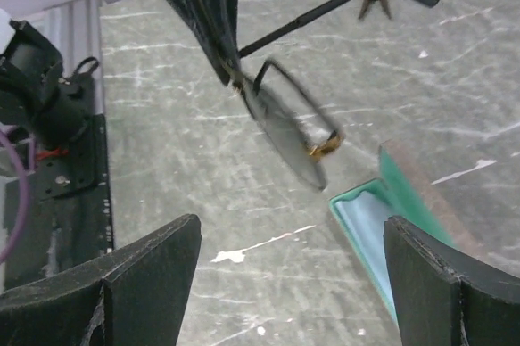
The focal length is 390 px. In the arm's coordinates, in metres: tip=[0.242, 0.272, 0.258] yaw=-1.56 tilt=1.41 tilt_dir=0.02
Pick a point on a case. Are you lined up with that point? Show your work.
Case: pixel (362, 223)
Going straight down, the gripper lands at: (325, 332)
Offset right in the picture ≈ 0.041 m
Offset up in the picture ≈ 0.106 m
Picture right, in the arm's axes = (cos(yaw), sin(yaw)) = (cos(-1.56), sin(-1.56)) = (0.011, -1.000)
Picture up, in the arm's axes = (-sin(yaw), cos(yaw)) = (1.000, 0.011)
Move = offset right × picture right + offset up × picture up = 0.041 × (0.011, -1.000) + 0.106 × (1.000, 0.011) = (0.106, -0.040) m
Goal = tip + move = (0.242, 0.272) + (0.106, -0.040) = (0.348, 0.232) m
Distance to move = √(0.106² + (-0.040)²) = 0.113 m
Lined up (within 0.02 m)? 0.113 ≥ 0.02, so no
